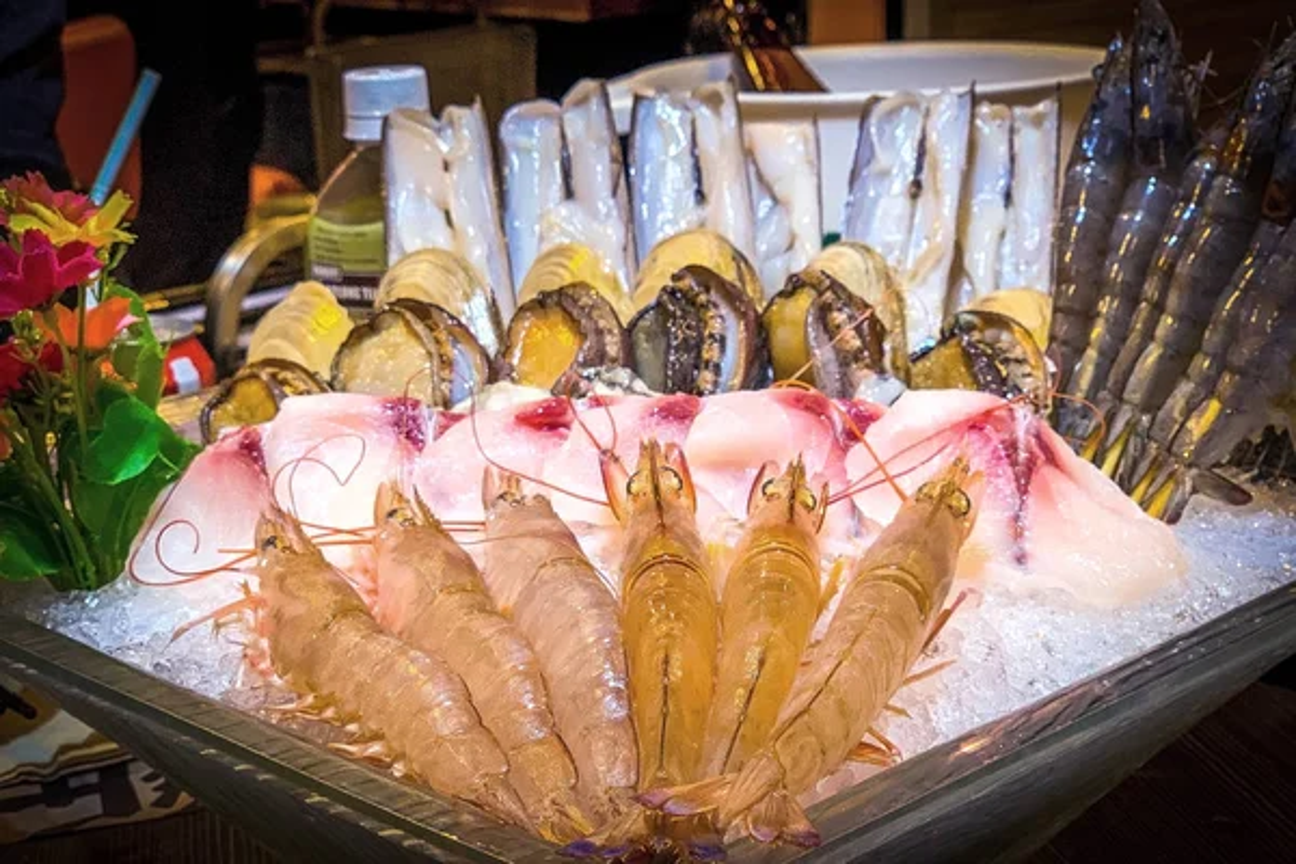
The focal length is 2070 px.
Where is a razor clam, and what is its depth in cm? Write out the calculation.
Location: (936, 214)
Endpoints: (916, 348), (953, 93)
Apparent span = √((953 − 916)² + (348 − 93)²) = 258 px
Real span ≈ 13.5 cm
Distance from the camera = focal length × real span / apparent span = 2070 × 13.5 / 258 = 108.3 cm
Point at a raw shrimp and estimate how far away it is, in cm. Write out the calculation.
Location: (843, 670)
Endpoints: (731, 834), (964, 463)
Apparent span = √((964 − 731)² + (834 − 463)²) = 438 px
Real span ≈ 14.2 cm
Distance from the camera = focal length × real span / apparent span = 2070 × 14.2 / 438 = 67.1 cm
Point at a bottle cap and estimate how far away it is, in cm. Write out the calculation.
Location: (379, 98)
Endpoints: (342, 132), (424, 72)
Apparent span = √((424 − 342)² + (132 − 72)²) = 102 px
Real span ≈ 5.4 cm
Distance from the camera = focal length × real span / apparent span = 2070 × 5.4 / 102 = 109.6 cm
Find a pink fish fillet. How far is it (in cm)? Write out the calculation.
Location: (1020, 500)
Endpoints: (878, 422), (1176, 582)
Apparent span = √((1176 − 878)² + (582 − 422)²) = 338 px
Real span ≈ 12.8 cm
Distance from the camera = focal length × real span / apparent span = 2070 × 12.8 / 338 = 78.4 cm
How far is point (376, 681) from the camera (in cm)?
68.3
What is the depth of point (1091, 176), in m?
0.991
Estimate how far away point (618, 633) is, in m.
0.678
